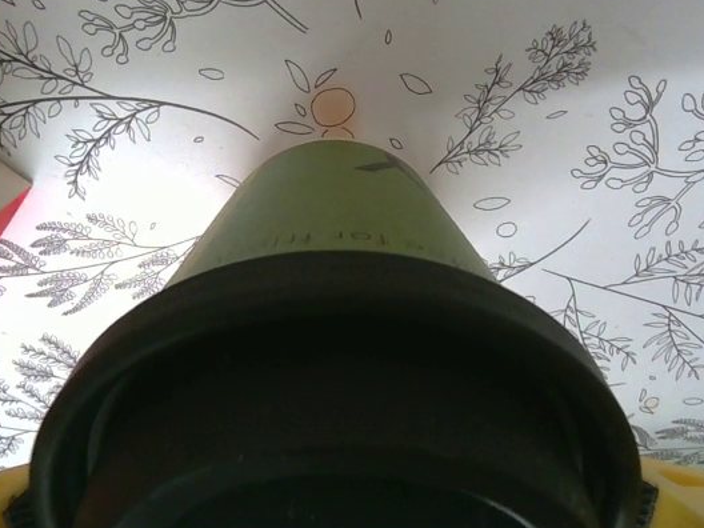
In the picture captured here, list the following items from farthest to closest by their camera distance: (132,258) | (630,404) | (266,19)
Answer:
(630,404) > (132,258) > (266,19)

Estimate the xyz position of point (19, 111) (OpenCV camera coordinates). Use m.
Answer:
(-0.099, -0.045, 0.150)

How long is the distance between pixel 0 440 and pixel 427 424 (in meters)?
0.239

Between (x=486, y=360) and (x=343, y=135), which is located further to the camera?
(x=343, y=135)

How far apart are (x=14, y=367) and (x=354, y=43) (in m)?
0.177

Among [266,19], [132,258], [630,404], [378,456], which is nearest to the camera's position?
[378,456]

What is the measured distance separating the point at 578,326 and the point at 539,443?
14.7cm

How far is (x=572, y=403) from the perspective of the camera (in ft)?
0.223

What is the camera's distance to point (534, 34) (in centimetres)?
14.6

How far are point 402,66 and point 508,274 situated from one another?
7.9cm

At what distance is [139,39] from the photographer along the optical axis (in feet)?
0.466

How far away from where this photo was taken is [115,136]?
0.155 metres

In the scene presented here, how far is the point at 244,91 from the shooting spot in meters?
0.150

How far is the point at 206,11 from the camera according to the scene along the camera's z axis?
14.0cm

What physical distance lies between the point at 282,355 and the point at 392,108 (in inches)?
4.37

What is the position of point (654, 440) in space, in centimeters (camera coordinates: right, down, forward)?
(13.1, 7.7, 22.7)

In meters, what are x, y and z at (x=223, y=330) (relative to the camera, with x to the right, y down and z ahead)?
(-0.015, 0.008, 0.060)

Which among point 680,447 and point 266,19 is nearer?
point 266,19

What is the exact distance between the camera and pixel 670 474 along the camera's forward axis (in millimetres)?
82

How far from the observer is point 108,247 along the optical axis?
0.568 feet

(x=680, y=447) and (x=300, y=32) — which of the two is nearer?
(x=300, y=32)

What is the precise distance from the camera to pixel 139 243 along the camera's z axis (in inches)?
6.81

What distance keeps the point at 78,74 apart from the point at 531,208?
0.143 metres
